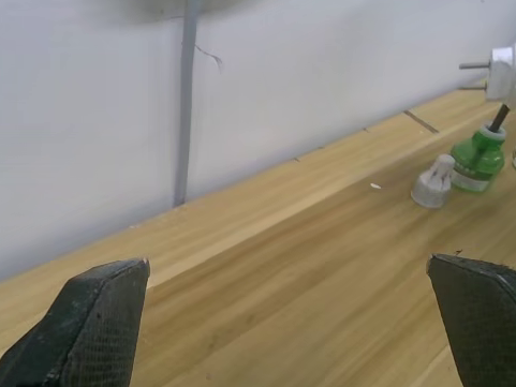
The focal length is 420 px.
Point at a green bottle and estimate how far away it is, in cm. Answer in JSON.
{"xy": [478, 157], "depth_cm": 33.8}
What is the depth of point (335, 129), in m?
0.393
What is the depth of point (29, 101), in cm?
20.6
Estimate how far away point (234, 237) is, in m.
0.282
